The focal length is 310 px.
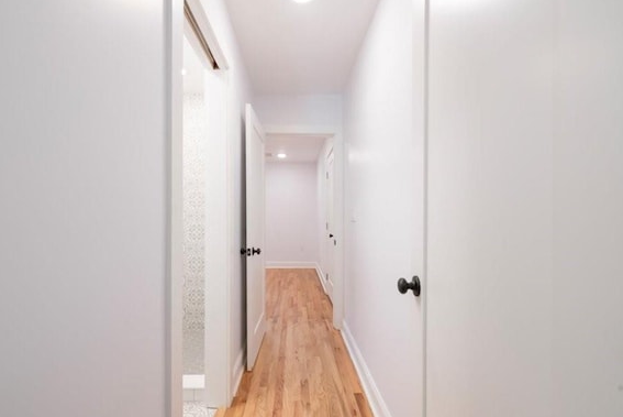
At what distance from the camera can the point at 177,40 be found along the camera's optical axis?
0.99 meters

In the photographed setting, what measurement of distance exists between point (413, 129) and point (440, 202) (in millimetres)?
297

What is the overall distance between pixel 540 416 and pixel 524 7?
67 cm

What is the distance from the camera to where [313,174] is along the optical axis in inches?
278

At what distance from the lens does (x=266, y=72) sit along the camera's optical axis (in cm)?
285

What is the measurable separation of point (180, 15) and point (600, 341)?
130cm

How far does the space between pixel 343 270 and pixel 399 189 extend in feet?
6.18

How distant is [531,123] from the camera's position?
532mm

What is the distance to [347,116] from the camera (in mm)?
3072

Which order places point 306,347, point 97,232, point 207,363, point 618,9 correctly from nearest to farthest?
1. point 618,9
2. point 97,232
3. point 207,363
4. point 306,347

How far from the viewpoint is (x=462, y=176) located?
2.46ft

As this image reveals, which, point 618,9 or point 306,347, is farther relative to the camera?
point 306,347

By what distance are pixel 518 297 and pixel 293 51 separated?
2463 millimetres

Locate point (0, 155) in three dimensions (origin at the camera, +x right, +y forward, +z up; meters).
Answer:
(-0.44, 0.42, 0.07)

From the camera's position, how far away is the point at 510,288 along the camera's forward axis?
23.1 inches

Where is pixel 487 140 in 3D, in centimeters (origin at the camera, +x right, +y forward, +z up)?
(36, 65, 14)

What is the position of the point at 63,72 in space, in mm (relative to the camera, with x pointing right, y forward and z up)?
(-431, 524, 236)

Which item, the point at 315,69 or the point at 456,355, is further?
the point at 315,69

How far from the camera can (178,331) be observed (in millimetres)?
989

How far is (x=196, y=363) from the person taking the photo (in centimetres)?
215

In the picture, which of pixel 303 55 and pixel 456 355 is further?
pixel 303 55

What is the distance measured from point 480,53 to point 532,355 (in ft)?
1.93

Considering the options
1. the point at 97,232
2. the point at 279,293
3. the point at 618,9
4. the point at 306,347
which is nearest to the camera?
the point at 618,9
